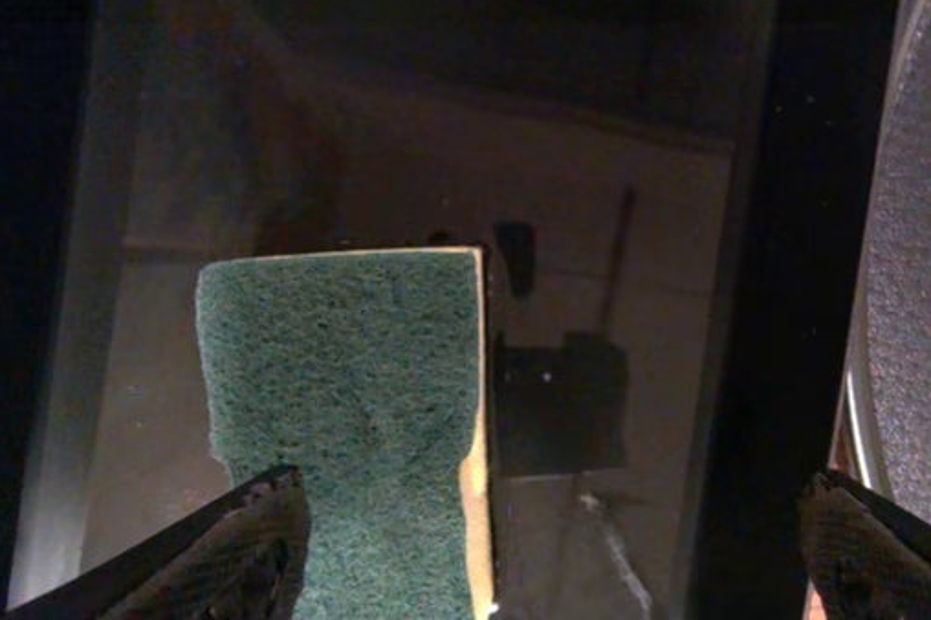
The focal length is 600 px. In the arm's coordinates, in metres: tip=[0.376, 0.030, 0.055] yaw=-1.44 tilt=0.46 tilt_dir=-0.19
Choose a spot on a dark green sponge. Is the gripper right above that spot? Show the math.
Dark green sponge: pixel (338, 332)
Where the gripper would land: (515, 413)
Offset right in the picture ≈ -0.037 m
Offset up in the picture ≈ 0.025 m
Picture right, in the arm's axes = (cos(yaw), sin(yaw)) = (cos(-1.44), sin(-1.44)) = (0.130, -0.991)
Picture up, in the arm's axes = (-sin(yaw), cos(yaw)) = (0.991, 0.130)
Move = offset right · picture right + offset up · picture up = -0.037 · (0.130, -0.991) + 0.025 · (0.991, 0.130) = (0.020, 0.040) m
Goal = tip + move = (0.376, 0.030) + (0.020, 0.040) = (0.396, 0.070) m
Distance to move = √(0.020² + 0.040²) = 0.045 m
Lined up (within 0.02 m)? 0.045 ≥ 0.02, so no
